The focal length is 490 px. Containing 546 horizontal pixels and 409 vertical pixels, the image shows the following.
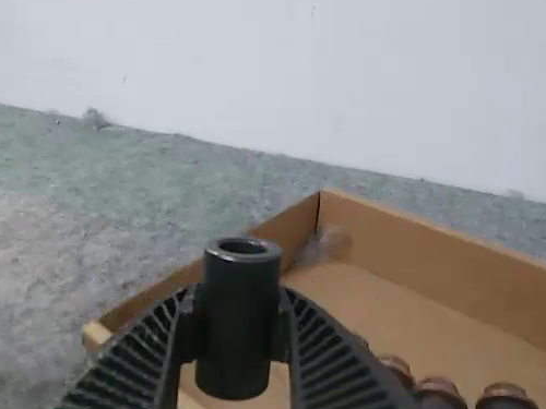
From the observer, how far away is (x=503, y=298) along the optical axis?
23.2 centimetres

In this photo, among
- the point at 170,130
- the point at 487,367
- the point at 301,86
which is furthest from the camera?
the point at 170,130

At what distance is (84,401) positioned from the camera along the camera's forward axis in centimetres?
8.6

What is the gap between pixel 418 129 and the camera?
38.3cm

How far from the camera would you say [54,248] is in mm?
293

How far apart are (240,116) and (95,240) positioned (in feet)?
0.629

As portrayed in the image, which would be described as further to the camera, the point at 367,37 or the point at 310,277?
the point at 367,37

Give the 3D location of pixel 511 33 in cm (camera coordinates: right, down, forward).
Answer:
(15.9, -11.5, 32.9)

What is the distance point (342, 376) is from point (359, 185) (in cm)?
30.2

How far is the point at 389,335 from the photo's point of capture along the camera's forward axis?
0.233 metres

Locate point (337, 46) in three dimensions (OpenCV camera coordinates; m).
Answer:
(0.051, -0.123, 0.382)

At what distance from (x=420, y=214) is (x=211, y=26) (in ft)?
0.772

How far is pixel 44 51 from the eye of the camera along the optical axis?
505 mm

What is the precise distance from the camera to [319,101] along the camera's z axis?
408 millimetres

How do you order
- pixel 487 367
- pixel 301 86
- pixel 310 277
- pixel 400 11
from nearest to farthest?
pixel 487 367 → pixel 310 277 → pixel 400 11 → pixel 301 86

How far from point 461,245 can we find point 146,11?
1.131 feet

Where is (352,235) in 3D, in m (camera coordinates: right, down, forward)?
(0.044, 0.017, 0.274)

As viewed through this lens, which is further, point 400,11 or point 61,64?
point 61,64

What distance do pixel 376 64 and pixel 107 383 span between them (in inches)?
13.26

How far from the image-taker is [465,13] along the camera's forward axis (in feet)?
1.103

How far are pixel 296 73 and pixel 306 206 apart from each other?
170 mm

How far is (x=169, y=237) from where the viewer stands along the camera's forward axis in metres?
0.307

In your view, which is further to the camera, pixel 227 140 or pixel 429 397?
pixel 227 140
